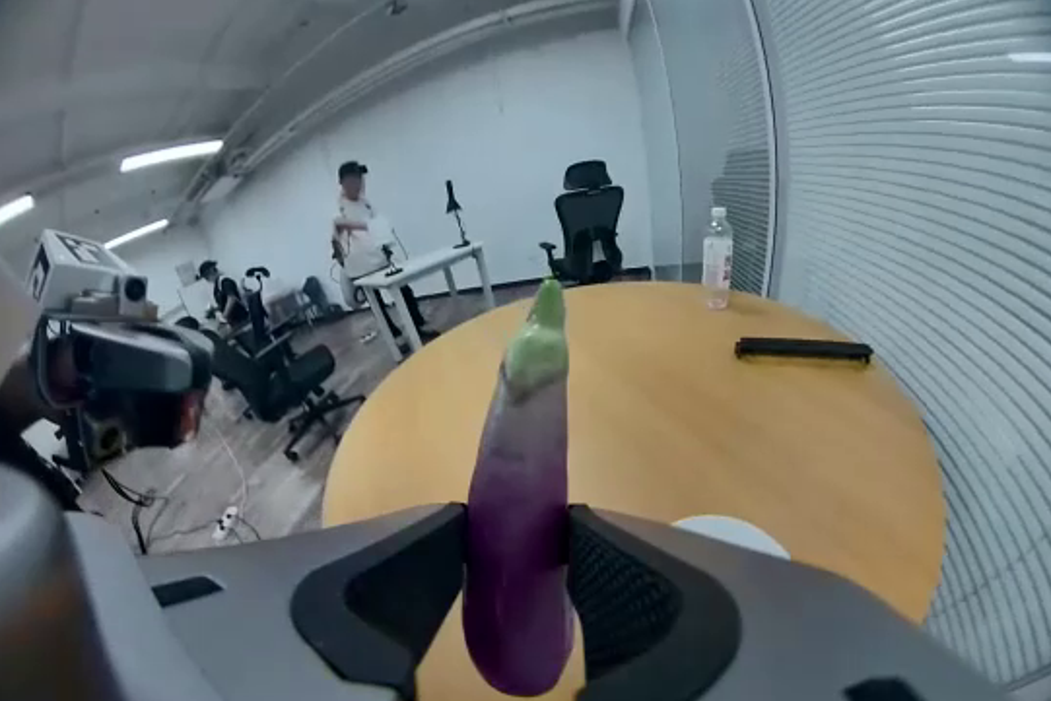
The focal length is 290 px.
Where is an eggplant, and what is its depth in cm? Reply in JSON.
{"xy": [523, 515], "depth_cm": 10.3}
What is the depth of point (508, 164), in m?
2.619
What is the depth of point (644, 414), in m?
0.379
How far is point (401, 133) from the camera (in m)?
2.587
